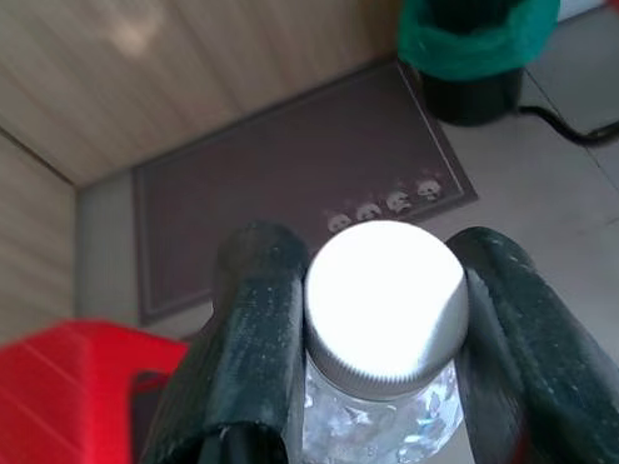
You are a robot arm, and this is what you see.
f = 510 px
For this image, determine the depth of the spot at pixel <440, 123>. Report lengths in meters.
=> 1.059 m
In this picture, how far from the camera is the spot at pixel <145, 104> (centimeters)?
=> 115.6 cm
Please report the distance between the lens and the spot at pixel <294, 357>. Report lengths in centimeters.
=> 6.6 cm
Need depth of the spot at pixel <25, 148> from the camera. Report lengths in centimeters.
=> 120.4 cm
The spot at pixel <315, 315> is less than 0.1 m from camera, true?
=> yes
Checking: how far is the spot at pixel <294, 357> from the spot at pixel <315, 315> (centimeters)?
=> 1.3 cm
